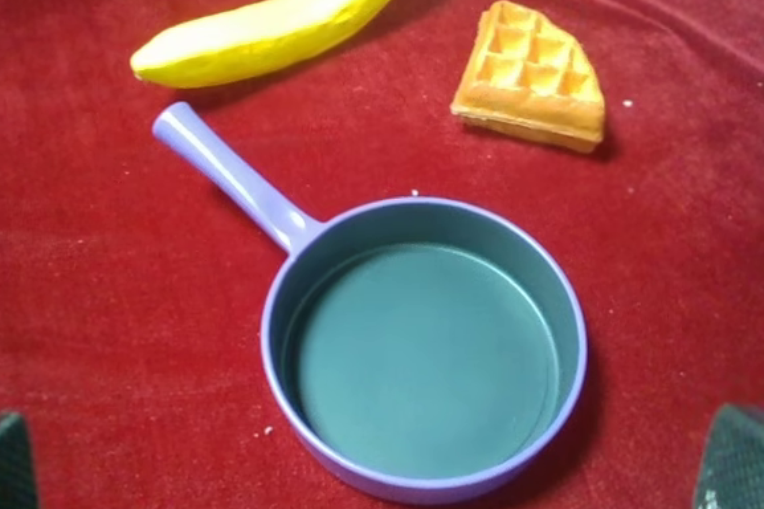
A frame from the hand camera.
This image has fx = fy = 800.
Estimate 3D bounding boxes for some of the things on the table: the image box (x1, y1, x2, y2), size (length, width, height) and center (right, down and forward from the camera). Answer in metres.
1. purple toy frying pan: [154, 102, 587, 504]; [0.219, 0.142, 0.054]; [-0.021, 0.028, 0.371] m
2. orange toy waffle: [450, 1, 605, 152]; [0.080, 0.075, 0.035]; [0.087, -0.098, 0.463] m

